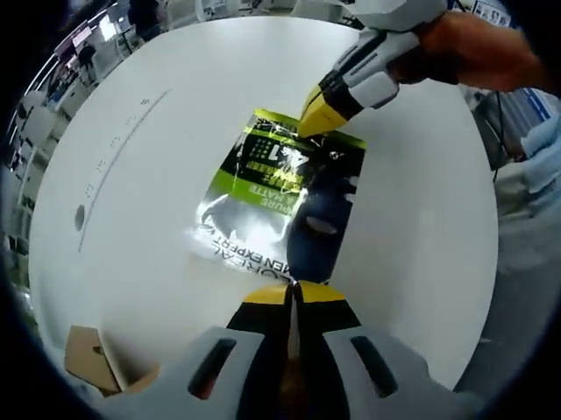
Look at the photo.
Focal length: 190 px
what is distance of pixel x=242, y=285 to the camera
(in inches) 4.9 in
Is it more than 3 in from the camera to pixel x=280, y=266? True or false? true
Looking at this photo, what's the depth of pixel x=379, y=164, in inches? 6.4 in
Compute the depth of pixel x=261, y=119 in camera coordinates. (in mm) 177 mm
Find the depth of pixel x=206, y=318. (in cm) 11.5 cm
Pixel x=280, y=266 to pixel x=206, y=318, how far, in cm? 7.5 cm
